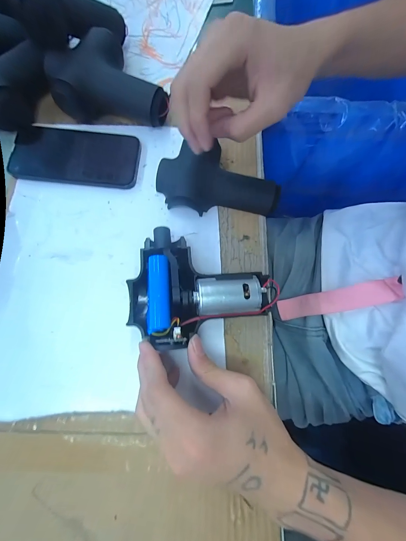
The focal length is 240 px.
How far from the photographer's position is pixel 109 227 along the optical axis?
10.69 inches

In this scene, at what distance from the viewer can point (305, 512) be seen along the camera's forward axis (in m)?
0.174

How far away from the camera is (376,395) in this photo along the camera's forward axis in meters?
0.337

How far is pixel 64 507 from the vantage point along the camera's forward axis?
8.08 inches

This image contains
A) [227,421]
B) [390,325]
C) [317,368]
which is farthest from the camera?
[317,368]

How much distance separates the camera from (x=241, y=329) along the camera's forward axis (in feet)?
0.826

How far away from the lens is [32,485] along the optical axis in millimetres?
210

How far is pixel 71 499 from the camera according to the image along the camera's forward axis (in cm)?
20.8

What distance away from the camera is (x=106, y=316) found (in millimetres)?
252

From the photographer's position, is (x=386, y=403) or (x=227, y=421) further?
(x=386, y=403)

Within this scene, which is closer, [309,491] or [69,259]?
[309,491]

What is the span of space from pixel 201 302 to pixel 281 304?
0.213m

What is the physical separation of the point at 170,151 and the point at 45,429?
12.61 inches

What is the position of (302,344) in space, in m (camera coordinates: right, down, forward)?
(0.151, 0.111, 0.373)

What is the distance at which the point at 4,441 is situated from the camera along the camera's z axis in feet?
0.699

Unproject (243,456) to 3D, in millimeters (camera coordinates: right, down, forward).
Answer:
(27, 124, 165)

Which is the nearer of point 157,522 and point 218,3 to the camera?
point 157,522

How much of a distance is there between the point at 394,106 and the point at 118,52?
0.365 meters

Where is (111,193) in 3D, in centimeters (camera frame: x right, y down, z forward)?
(-10.7, -9.1, 28.1)

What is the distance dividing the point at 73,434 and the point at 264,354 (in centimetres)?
19.1

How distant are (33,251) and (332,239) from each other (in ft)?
1.366

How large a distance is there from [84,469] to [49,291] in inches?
6.54

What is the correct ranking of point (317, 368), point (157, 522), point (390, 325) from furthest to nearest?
point (317, 368), point (390, 325), point (157, 522)
